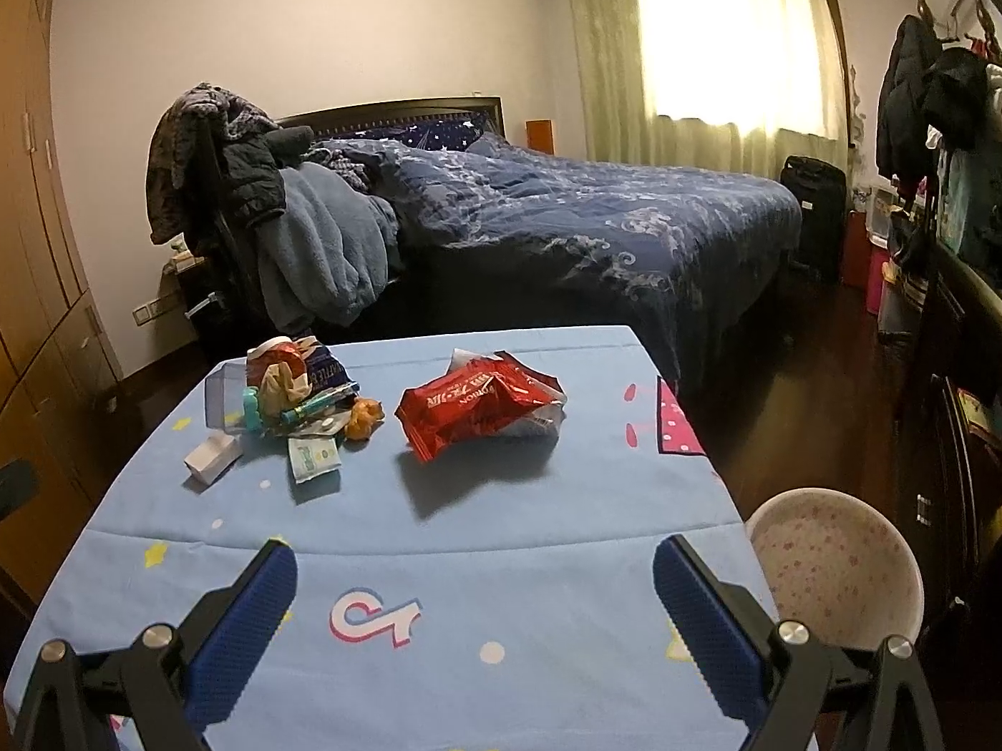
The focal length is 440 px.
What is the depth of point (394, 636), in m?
0.222
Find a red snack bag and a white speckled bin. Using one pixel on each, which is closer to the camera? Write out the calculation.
Red snack bag: pixel (482, 397), depth ≈ 31.0 cm
White speckled bin: pixel (840, 568), depth ≈ 35.2 cm
Comparison: 31.0 < 35.2
Closer: red snack bag
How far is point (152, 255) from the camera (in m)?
1.621
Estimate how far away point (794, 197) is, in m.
1.388
